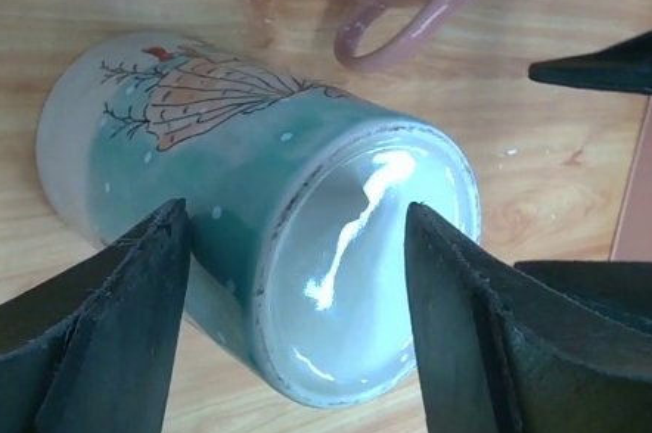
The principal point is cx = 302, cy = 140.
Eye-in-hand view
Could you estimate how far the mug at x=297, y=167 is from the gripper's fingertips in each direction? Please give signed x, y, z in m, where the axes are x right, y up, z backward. (0.000, 0.012, 0.012)
